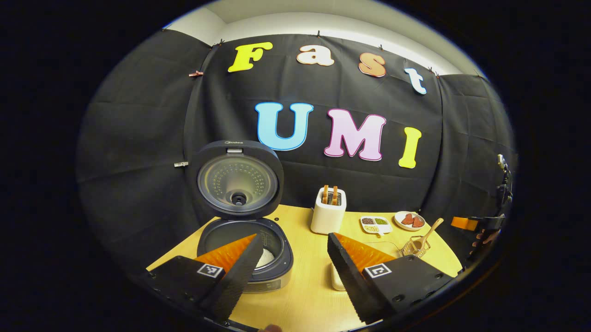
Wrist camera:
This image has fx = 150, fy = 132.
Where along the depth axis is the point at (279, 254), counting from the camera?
271 mm.
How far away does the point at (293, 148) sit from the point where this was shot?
818 mm.
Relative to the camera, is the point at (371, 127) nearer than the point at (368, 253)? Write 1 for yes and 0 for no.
0
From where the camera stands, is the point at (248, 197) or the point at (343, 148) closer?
The point at (248, 197).
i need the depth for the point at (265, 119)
797 mm.
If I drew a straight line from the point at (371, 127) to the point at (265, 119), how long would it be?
617 mm.
